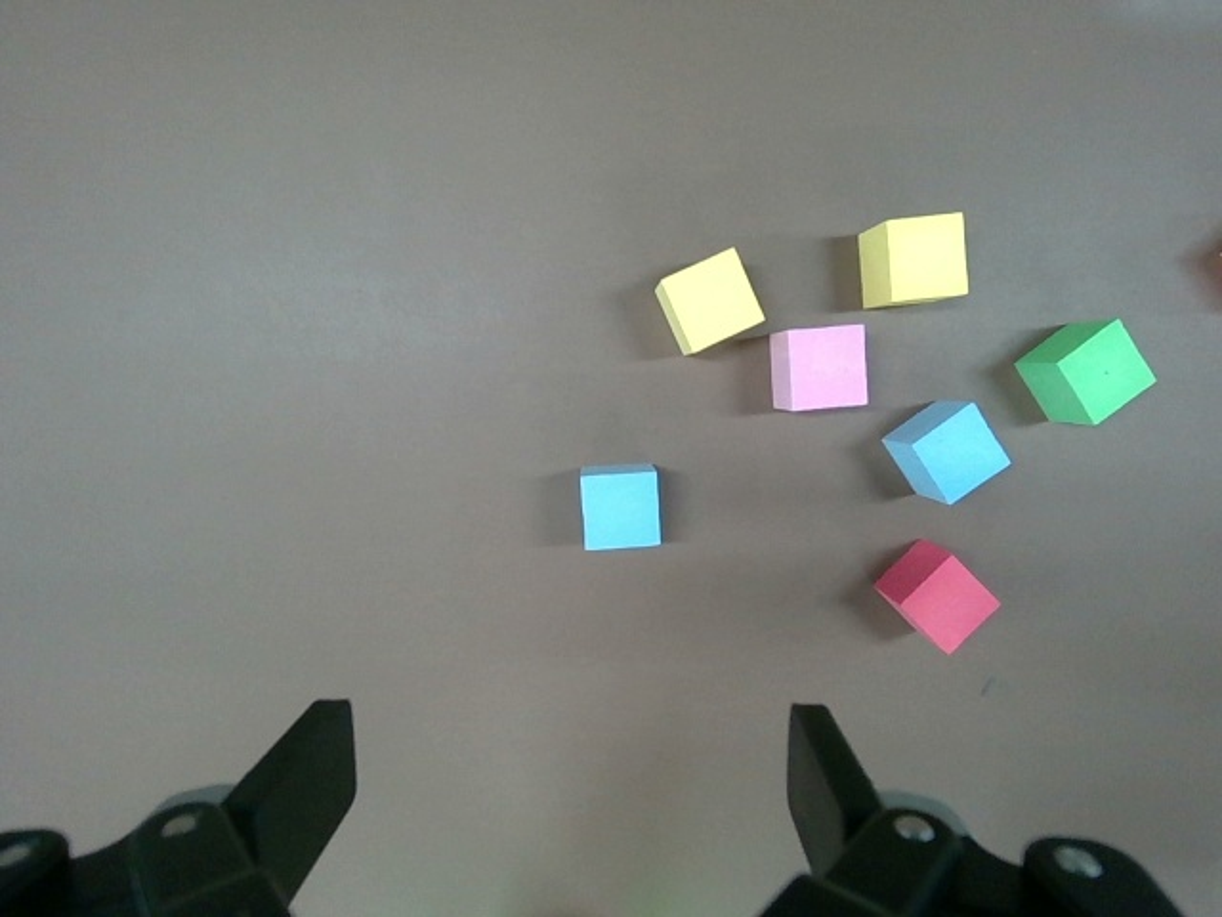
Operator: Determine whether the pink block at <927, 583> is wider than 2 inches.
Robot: Yes
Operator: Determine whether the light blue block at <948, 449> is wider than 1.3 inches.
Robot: Yes
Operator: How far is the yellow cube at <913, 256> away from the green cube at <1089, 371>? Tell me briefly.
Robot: About 6.7 inches.
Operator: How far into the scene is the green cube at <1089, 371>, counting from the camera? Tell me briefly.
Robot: Depth: 22.9 inches.
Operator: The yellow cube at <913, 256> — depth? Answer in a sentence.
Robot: It's about 22.3 inches away.
